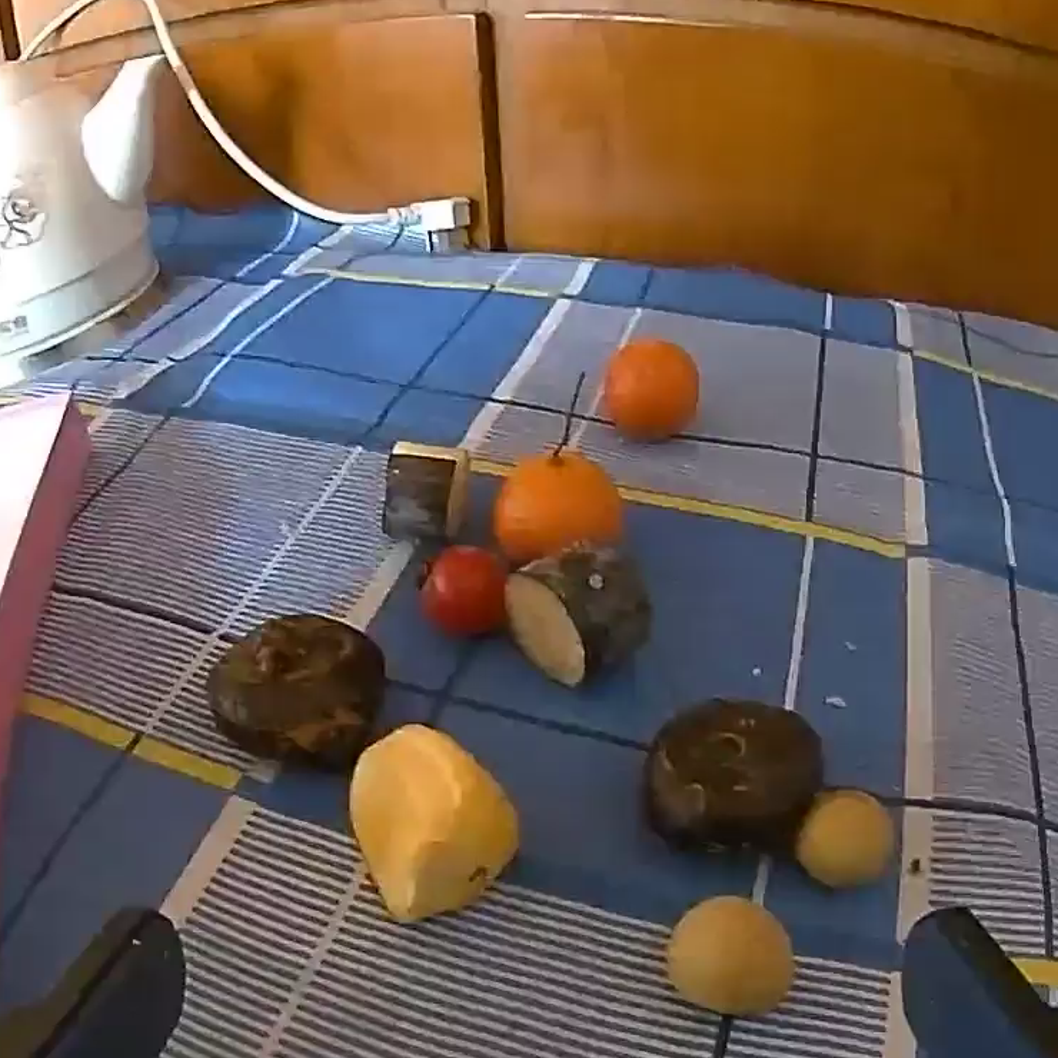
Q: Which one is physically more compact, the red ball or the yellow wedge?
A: The red ball.
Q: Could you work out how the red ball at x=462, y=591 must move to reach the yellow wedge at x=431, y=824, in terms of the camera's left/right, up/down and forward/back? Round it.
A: Left: 0 cm, down: 5 cm, back: 7 cm.
